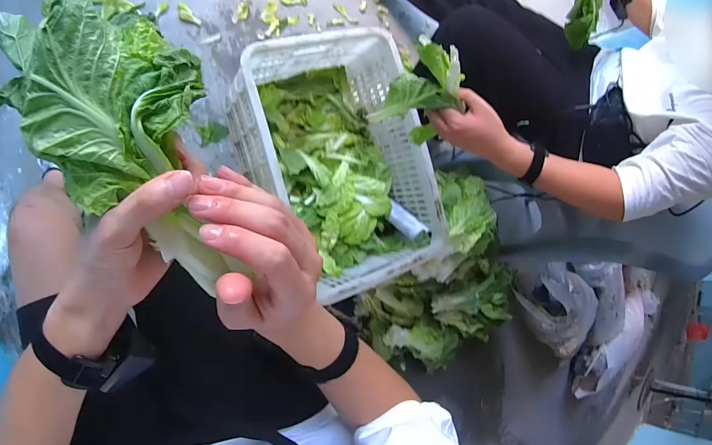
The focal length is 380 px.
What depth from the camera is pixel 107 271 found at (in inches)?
7.89

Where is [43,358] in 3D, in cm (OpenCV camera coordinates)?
(-22.9, 11.5, 20.1)

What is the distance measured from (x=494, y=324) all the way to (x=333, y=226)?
61.6 centimetres

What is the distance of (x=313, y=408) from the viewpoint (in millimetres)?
411

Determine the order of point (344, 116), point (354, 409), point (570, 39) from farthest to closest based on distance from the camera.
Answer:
1. point (344, 116)
2. point (570, 39)
3. point (354, 409)

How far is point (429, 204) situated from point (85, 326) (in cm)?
73.6

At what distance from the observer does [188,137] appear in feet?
2.845

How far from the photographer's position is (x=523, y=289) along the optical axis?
1.309m

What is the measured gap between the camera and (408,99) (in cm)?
55.5

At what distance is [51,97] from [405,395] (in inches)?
16.57

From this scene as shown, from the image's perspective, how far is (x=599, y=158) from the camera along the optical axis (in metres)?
0.674

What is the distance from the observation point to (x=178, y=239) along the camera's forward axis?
0.226 m

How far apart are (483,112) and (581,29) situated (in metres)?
0.416

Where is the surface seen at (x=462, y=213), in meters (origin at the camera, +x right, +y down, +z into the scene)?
(0.258, -0.018, 0.884)

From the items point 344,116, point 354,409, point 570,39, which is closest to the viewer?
point 354,409

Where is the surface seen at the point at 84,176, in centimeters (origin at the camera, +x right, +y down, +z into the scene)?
(-16.2, -2.5, 18.3)

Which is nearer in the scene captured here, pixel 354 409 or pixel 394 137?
pixel 354 409

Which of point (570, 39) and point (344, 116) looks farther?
point (344, 116)

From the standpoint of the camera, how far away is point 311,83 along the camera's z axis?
94.2 centimetres

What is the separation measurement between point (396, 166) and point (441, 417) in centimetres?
65.6

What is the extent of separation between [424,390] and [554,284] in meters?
0.596

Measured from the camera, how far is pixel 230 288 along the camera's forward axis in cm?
18.9
